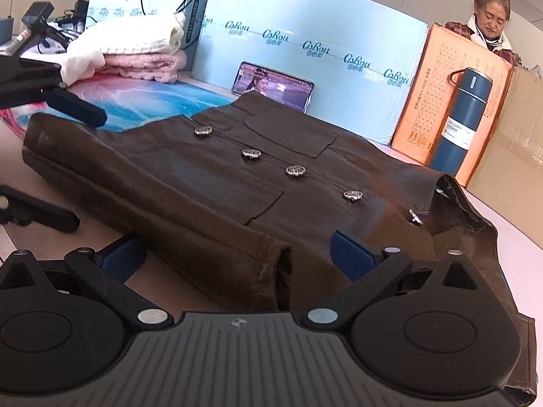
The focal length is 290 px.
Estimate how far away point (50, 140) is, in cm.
16.2
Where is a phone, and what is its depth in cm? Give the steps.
Pixel: (272, 88)
Edges: (235, 76), (311, 96)
Apparent size = sqrt((311 - 235)^2 + (96 - 76)^2) = 79 px
True size ≈ 16.5 cm
Distance from the camera = focal length * true size / apparent size = 290 * 16.5 / 79 = 60.6 cm
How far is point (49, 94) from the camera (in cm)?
19.1
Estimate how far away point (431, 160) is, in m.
0.473
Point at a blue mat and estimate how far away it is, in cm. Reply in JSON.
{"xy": [154, 100], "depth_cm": 43.9}
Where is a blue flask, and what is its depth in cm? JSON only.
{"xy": [460, 123], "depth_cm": 40.5}
